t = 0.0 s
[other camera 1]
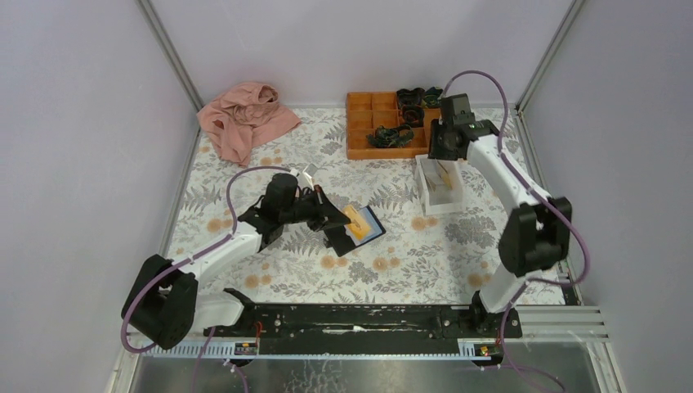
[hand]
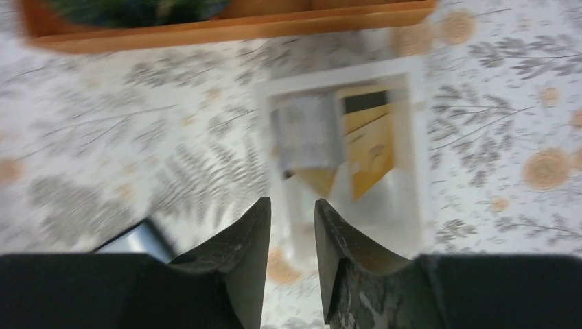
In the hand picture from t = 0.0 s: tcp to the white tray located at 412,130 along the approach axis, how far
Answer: 5.1 in
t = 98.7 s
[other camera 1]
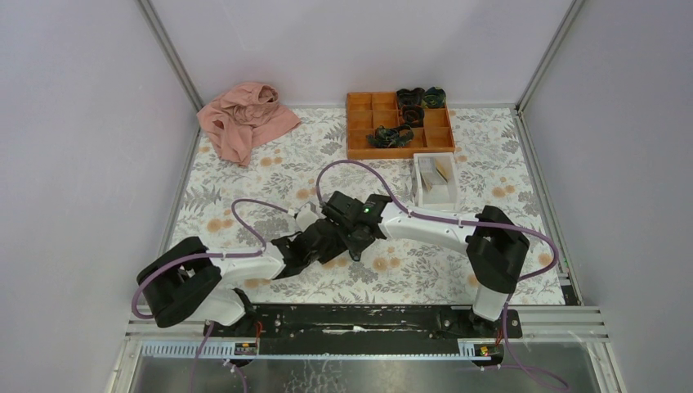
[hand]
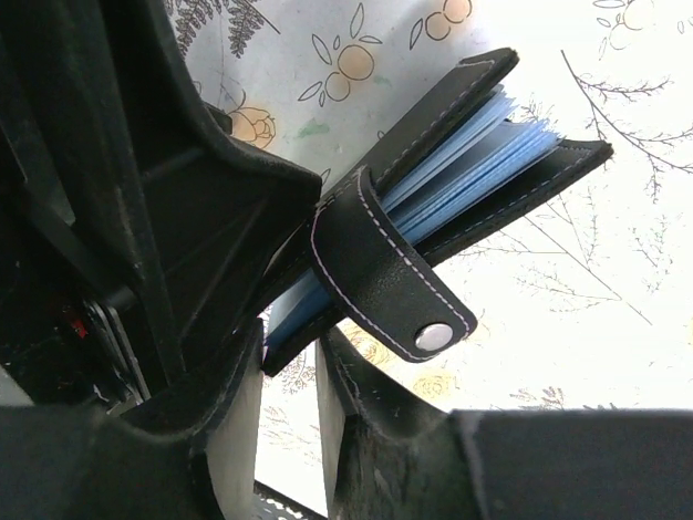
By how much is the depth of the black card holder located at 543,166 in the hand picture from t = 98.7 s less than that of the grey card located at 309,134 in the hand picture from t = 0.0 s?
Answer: 7.1 in
